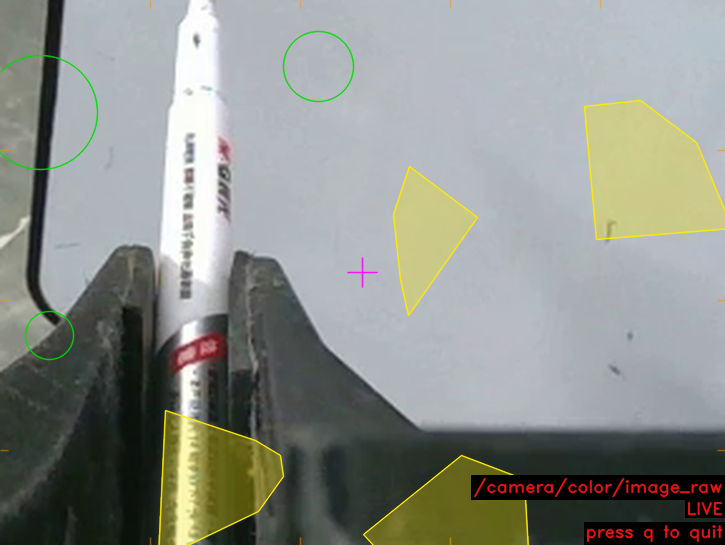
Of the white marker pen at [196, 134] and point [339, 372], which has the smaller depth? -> Point [339, 372].
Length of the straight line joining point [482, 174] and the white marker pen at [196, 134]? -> About 179 mm.
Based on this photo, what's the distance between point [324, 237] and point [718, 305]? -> About 119 mm.
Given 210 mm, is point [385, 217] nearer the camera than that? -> No.
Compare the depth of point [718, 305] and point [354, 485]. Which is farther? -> Point [718, 305].
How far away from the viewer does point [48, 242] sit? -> About 396 mm.
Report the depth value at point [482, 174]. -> About 327 mm.
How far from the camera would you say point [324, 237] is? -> About 355 mm.
